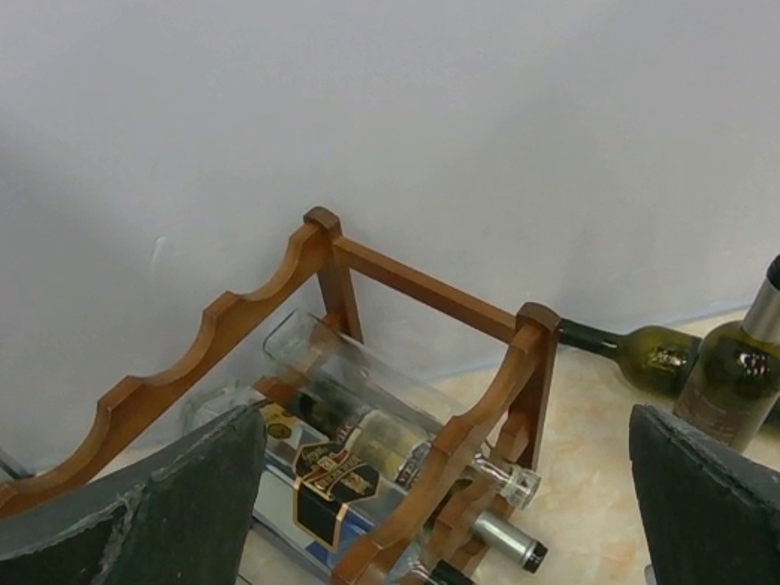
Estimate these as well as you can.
Does the bottle at (x=734, y=388) lie within pixel columns width / 2 to width?
Answer:
yes
Within the frame, could more equal-width items be lined up side by side to the left of the bottle at (x=734, y=388) than to its right?
Answer:
yes
